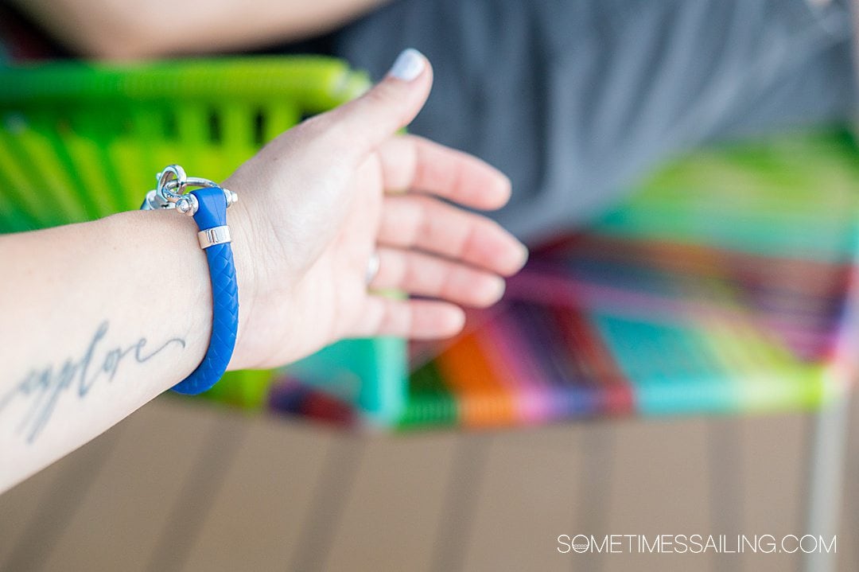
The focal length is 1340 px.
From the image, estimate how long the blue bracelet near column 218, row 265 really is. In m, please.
My estimate is 0.068 m.

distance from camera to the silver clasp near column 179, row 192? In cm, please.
42.7 cm, roughly.

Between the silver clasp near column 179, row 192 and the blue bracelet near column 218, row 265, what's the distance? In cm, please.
The distance is about 2.8 cm.

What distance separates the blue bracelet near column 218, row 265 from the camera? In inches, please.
That's 16.6 in.

